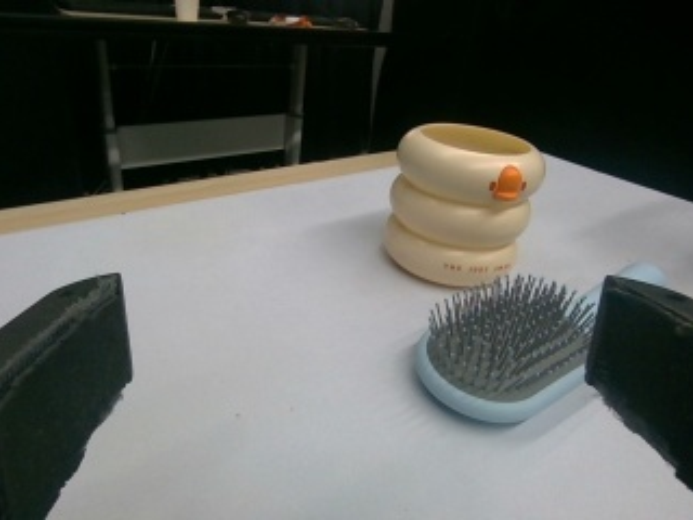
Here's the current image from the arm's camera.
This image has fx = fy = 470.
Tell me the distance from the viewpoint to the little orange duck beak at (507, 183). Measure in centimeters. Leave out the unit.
30.2
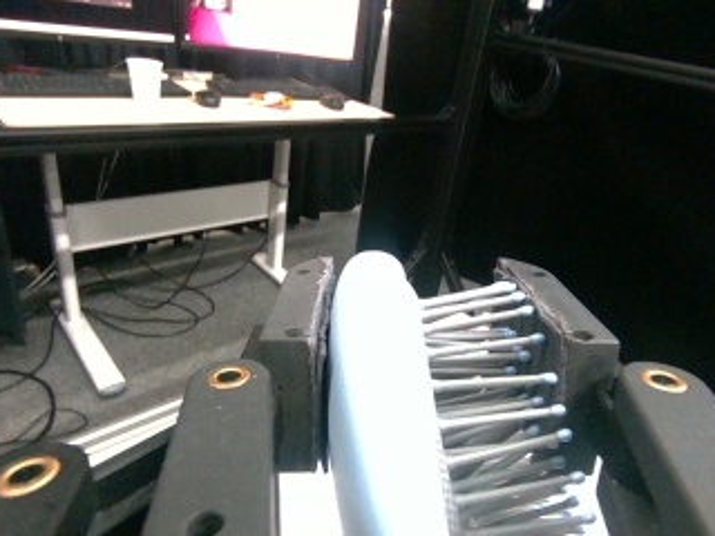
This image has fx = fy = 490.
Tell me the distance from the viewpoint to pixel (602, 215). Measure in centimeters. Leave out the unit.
130.0
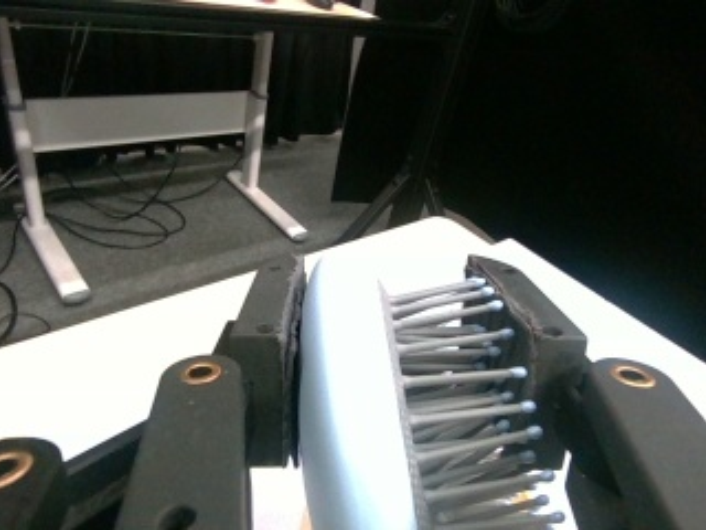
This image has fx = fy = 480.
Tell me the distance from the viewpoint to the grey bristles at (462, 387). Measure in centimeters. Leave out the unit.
8.6
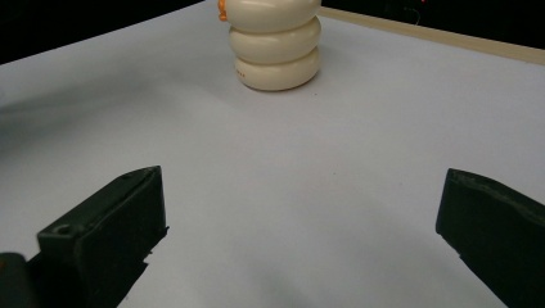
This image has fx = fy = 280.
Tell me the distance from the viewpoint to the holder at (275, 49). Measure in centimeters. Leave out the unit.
27.9
